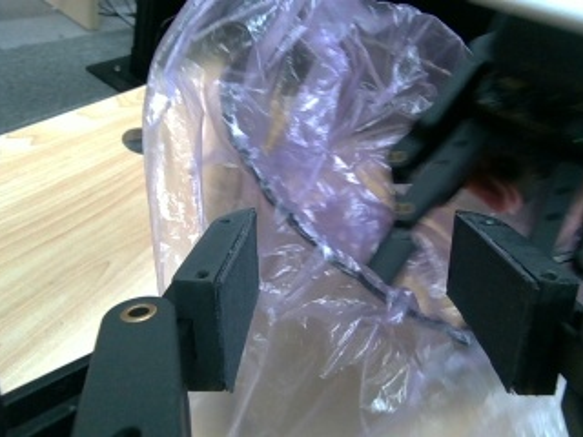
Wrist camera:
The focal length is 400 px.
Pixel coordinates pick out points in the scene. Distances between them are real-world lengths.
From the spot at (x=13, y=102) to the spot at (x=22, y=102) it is 0.024 meters.
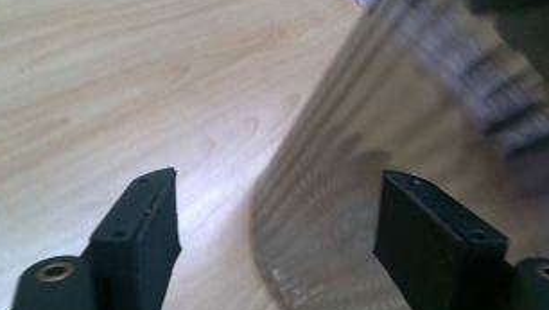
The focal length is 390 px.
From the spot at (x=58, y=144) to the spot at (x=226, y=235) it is 0.118 meters.
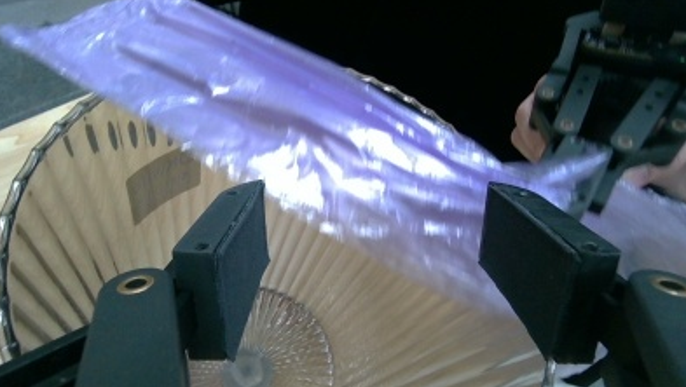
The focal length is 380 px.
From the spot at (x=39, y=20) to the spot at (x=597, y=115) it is 1.906 meters.
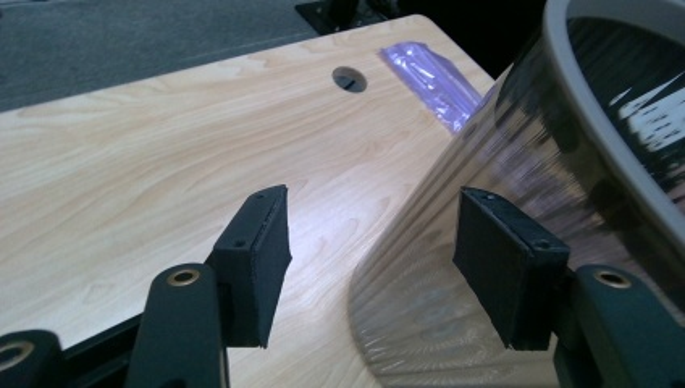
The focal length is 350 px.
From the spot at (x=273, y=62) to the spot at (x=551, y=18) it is 0.375 meters.
